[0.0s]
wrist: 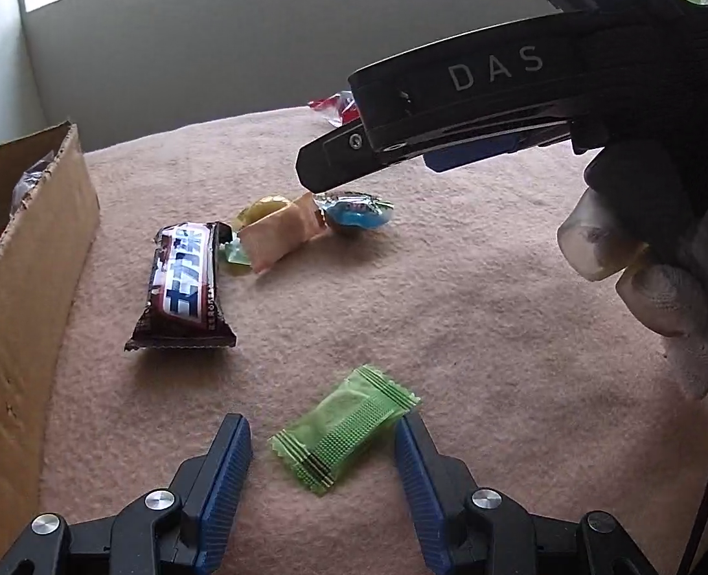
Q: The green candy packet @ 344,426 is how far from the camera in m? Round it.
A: 0.12 metres, roughly.
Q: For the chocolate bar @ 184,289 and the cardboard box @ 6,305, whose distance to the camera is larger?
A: The chocolate bar is more distant.
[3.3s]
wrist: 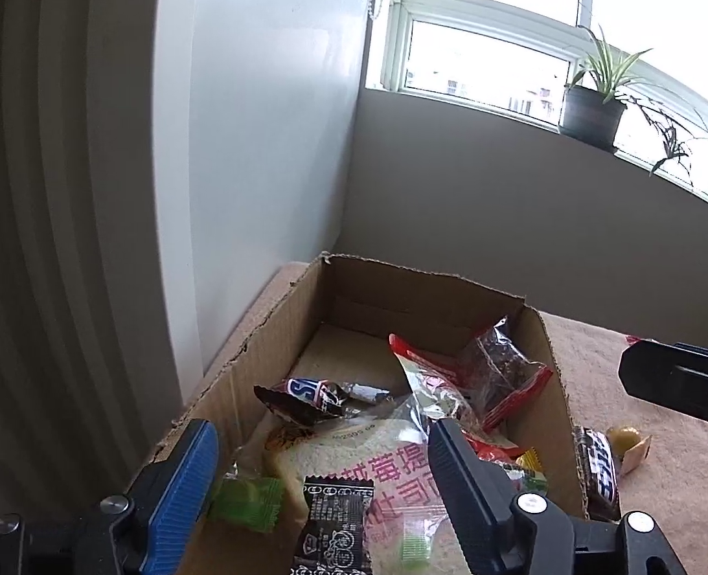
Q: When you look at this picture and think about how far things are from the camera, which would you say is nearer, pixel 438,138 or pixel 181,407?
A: It looks like pixel 181,407 is nearer.
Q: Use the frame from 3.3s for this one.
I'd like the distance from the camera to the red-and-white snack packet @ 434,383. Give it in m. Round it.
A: Approximately 0.22 metres.
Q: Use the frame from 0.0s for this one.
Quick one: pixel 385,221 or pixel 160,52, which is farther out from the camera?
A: Pixel 160,52 sits farther back.
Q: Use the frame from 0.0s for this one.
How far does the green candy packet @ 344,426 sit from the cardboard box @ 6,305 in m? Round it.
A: Approximately 0.12 metres.
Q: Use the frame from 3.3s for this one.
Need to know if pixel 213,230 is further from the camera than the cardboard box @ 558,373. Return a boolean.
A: true
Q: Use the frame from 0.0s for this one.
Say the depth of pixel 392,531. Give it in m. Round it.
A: Around 0.10 metres.
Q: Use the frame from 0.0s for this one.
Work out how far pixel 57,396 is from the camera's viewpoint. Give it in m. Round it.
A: About 0.12 metres from the camera.
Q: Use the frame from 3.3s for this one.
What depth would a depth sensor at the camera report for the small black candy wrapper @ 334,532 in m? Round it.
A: 0.12 metres.
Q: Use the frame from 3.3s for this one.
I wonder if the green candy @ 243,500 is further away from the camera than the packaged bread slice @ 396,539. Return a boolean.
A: true
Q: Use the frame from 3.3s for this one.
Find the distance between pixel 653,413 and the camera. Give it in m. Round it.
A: About 0.27 metres.
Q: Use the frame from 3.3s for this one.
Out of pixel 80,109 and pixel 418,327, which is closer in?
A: That would be pixel 80,109.
